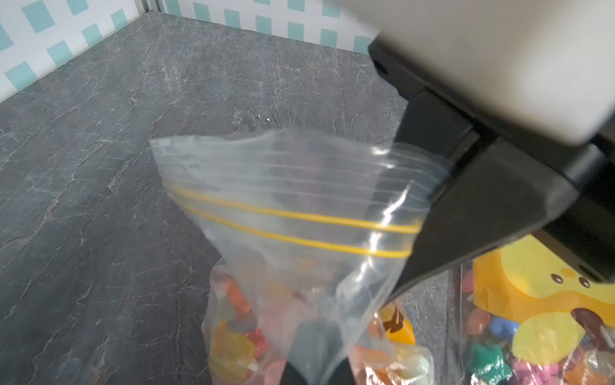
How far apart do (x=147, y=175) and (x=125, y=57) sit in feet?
0.74

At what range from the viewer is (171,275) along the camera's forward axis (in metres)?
0.23

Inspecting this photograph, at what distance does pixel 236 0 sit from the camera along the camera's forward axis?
1.633 ft

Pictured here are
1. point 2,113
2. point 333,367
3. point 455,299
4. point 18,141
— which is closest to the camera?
point 333,367

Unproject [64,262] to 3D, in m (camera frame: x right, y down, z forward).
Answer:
(-0.180, 0.048, 0.229)

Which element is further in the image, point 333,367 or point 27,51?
point 27,51

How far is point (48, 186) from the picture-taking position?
27.0 cm

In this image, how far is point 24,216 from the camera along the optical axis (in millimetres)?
250

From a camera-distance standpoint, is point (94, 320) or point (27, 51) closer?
point (94, 320)

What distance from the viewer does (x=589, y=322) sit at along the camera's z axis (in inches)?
7.71

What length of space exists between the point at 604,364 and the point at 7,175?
1.575 feet

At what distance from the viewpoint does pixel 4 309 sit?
0.684 feet

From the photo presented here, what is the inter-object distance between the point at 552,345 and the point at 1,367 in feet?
1.11

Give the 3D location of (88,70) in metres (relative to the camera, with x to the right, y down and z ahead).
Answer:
(-0.282, -0.148, 0.381)

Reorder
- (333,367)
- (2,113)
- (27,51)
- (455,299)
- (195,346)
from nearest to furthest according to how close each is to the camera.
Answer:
(333,367) → (195,346) → (455,299) → (2,113) → (27,51)

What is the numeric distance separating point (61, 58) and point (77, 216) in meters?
0.31

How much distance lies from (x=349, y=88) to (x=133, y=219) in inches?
11.48

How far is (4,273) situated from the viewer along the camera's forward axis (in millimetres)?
222

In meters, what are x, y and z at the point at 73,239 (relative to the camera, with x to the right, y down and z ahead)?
(-0.183, 0.034, 0.240)

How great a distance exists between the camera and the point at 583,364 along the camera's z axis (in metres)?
0.19

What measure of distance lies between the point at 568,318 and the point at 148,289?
0.946ft

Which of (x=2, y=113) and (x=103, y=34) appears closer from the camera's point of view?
(x=2, y=113)

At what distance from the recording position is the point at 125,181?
278 mm
